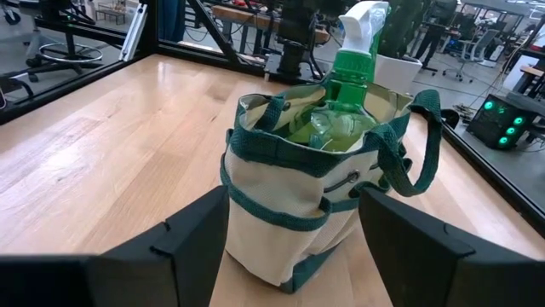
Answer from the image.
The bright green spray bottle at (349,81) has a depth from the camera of 20 cm.
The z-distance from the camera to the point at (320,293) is 23 cm.
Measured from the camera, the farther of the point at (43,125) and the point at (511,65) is the point at (511,65).
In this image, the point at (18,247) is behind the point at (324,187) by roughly 6 cm.
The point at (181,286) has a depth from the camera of 6 cm.
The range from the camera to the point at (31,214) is 24 cm.
